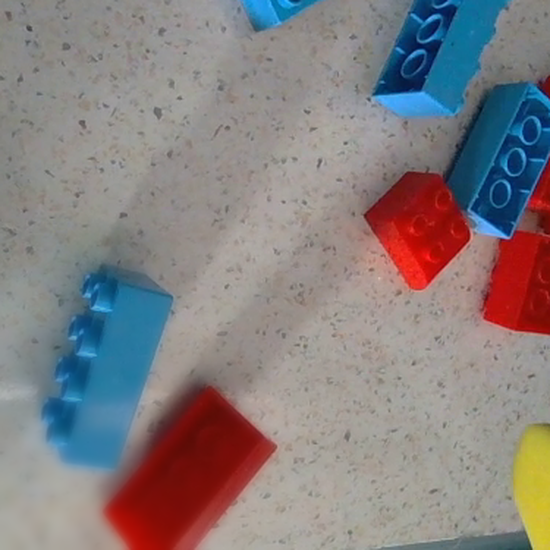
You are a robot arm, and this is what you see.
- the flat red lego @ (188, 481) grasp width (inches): 1.4
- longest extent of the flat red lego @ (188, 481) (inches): 2.5
